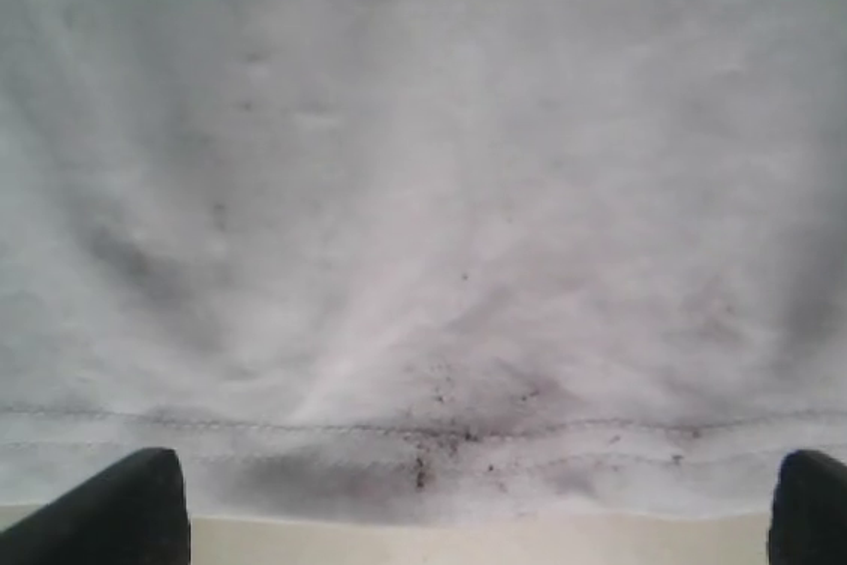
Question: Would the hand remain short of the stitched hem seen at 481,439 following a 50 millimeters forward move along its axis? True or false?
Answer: False

